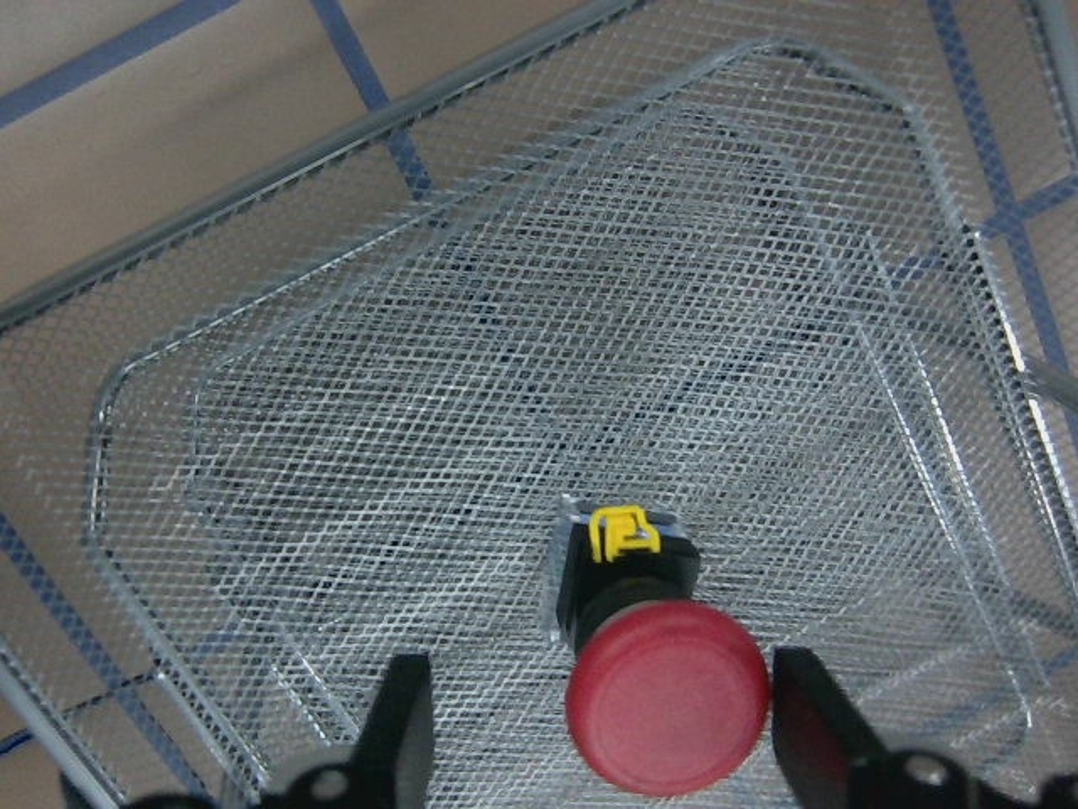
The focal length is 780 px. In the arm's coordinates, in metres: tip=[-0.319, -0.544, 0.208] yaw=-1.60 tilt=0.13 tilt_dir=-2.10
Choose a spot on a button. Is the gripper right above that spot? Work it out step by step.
Button: at (664, 681)
Where the gripper would land: (600, 686)
Error right in the picture ≈ 0.013 m
Error up in the picture ≈ 0.001 m
Picture right, in the arm's axes = (cos(yaw), sin(yaw)) = (cos(-1.60), sin(-1.60)) = (-0.029, -1.000)
Picture up, in the arm's axes = (-sin(yaw), cos(yaw)) = (1.000, -0.029)
Move = error right × picture right + error up × picture up = 0.013 × (-0.029, -1.000) + 0.001 × (1.000, -0.029) = (0.001, -0.013) m
Target = tip + move = (-0.319, -0.544) + (0.001, -0.013) = (-0.318, -0.557) m
Length of the move = √(0.001² + (-0.013)²) = 0.013 m
Lined up (within 0.02 m)? 0.013 < 0.02, so yes
